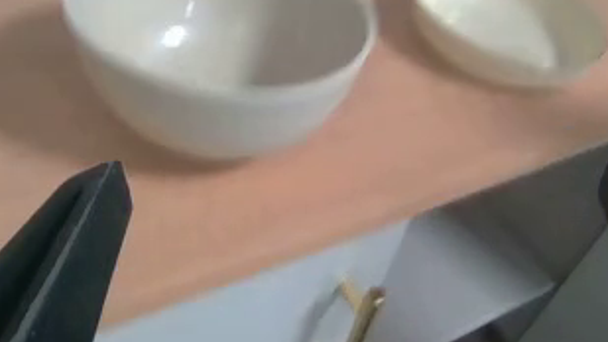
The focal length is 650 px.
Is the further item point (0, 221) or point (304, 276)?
point (304, 276)

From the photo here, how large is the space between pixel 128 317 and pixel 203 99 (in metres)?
0.09

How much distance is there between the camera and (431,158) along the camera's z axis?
346 mm

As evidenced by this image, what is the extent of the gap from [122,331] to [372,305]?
17.2cm

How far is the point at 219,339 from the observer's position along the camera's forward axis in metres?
0.34

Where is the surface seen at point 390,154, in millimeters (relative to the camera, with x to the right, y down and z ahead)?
(47, -9, 343)

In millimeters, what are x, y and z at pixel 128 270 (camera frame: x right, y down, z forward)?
(-69, 40, 254)

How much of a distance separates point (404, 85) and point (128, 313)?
9.06 inches

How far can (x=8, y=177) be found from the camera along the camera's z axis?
28.2 cm

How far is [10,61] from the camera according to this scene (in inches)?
13.80

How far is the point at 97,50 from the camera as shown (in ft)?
0.87

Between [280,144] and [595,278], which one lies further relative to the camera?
[595,278]

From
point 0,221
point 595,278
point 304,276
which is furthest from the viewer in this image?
point 595,278

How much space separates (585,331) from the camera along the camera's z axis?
2.572ft

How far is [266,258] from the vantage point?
274 millimetres

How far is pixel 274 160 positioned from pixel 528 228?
59.9cm

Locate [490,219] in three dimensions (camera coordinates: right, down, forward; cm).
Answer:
(25.9, 6.7, 87.2)

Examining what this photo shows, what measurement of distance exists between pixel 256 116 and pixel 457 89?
7.33 inches

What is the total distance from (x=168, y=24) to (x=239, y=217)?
0.13 metres

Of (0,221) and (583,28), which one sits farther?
(583,28)

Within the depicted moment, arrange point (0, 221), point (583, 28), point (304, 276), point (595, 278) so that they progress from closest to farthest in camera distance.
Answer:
point (0, 221), point (304, 276), point (583, 28), point (595, 278)

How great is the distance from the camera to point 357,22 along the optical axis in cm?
32.9

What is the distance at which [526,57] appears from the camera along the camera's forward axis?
46.3 cm
